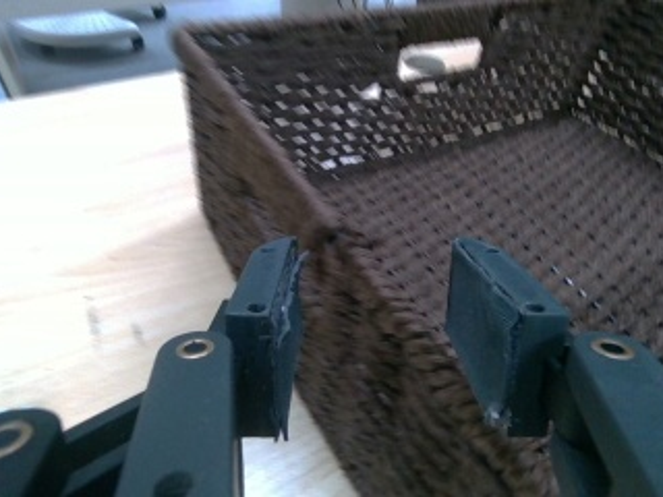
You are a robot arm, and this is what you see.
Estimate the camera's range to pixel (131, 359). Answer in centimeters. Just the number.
23.4
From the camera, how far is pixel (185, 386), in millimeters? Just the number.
60
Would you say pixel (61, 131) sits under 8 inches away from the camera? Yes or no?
No.
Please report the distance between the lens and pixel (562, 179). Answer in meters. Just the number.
0.361
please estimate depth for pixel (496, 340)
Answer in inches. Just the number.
3.2
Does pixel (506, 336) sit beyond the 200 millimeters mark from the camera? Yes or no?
No.
